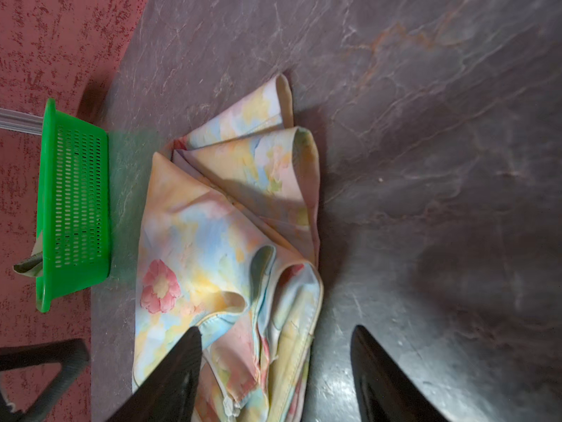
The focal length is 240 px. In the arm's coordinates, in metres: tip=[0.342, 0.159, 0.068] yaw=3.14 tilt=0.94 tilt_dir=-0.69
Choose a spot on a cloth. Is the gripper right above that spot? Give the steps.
Cloth: pixel (228, 276)
Where the gripper would land: (341, 306)
Offset right in the picture ≈ -0.045 m
Offset up in the picture ≈ 0.016 m
Picture right, in the arm's axes = (cos(yaw), sin(yaw)) = (cos(3.14), sin(3.14)) = (-1.000, 0.002)
Picture up, in the arm's axes = (-sin(yaw), cos(yaw)) = (-0.002, -1.000)
Move = offset right × picture right + offset up × picture up = -0.045 × (-1.000, 0.002) + 0.016 × (-0.002, -1.000) = (0.045, -0.016) m
Target = tip + move = (0.342, 0.159) + (0.045, -0.016) = (0.387, 0.143) m
Length of the move = √(0.045² + (-0.016)²) = 0.048 m
Lined up (within 0.02 m)? 0.048 ≥ 0.02, so no
